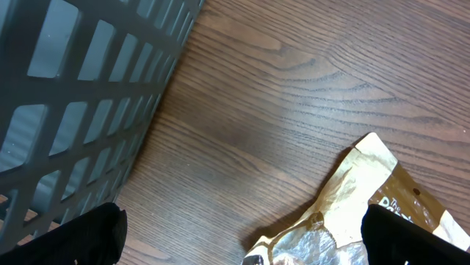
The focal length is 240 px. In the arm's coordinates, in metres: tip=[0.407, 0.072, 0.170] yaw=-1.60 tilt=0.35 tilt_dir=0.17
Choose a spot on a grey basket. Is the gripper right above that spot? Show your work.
Grey basket: pixel (74, 88)
Going straight down, the gripper lands at: (246, 144)
Gap right in the picture ≈ -0.066 m
Gap up in the picture ≈ 0.051 m
Picture right, in the arm's axes = (cos(yaw), sin(yaw)) = (cos(-1.60), sin(-1.60)) = (-0.029, -1.000)
Picture up, in the arm's axes = (-sin(yaw), cos(yaw)) = (1.000, -0.029)
Move = gap right · picture right + gap up · picture up = -0.066 · (-0.029, -1.000) + 0.051 · (1.000, -0.029) = (0.053, 0.065) m
New position = tip + move = (0.407, 0.072) + (0.053, 0.065) = (0.460, 0.137) m
Distance to move = √(0.053² + 0.065²) = 0.084 m
Lined up (within 0.02 m)? 0.084 ≥ 0.02, so no
